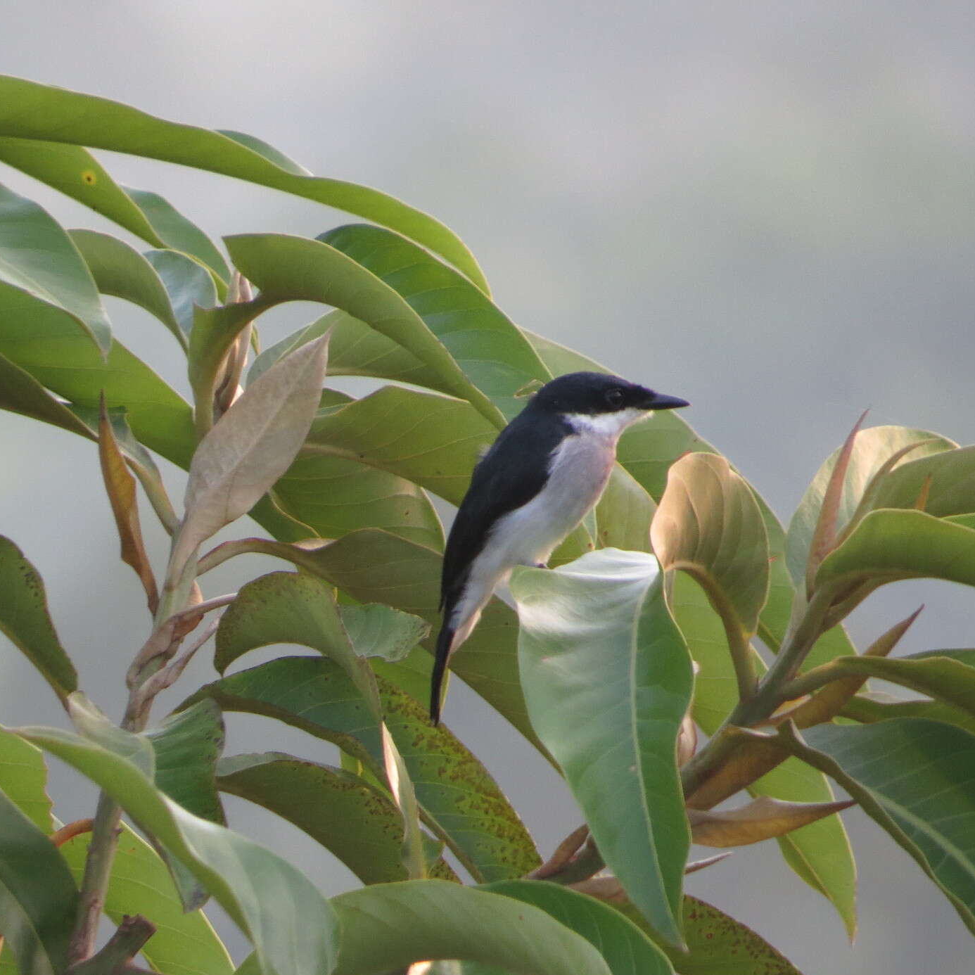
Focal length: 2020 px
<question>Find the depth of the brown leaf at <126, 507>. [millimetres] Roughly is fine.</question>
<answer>484 mm</answer>
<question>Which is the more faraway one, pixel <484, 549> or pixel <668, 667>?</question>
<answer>Pixel <484, 549></answer>
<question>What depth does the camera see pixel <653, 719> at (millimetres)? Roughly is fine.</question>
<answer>400 mm</answer>
